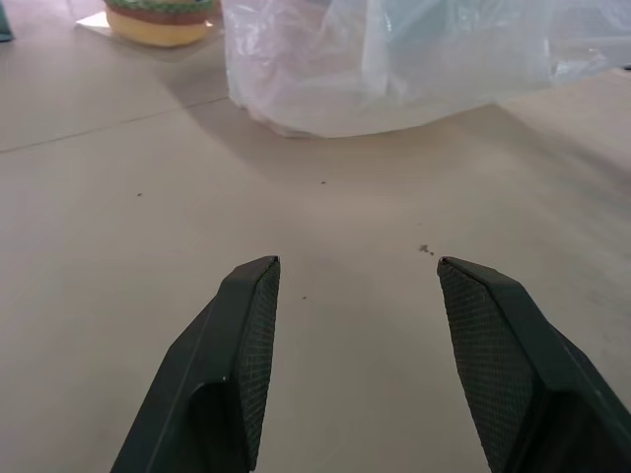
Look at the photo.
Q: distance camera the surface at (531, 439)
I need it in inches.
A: 2.4 inches
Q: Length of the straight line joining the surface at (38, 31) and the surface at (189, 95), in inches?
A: 6.0 inches
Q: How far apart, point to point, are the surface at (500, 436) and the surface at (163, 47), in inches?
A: 15.0 inches
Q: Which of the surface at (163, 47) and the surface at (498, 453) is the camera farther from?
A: the surface at (163, 47)
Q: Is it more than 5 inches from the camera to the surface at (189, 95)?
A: yes
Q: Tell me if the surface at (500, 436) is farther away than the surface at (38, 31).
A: no
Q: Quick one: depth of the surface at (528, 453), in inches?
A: 2.5 inches
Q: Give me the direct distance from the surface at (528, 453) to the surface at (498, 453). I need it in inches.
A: 0.3 inches
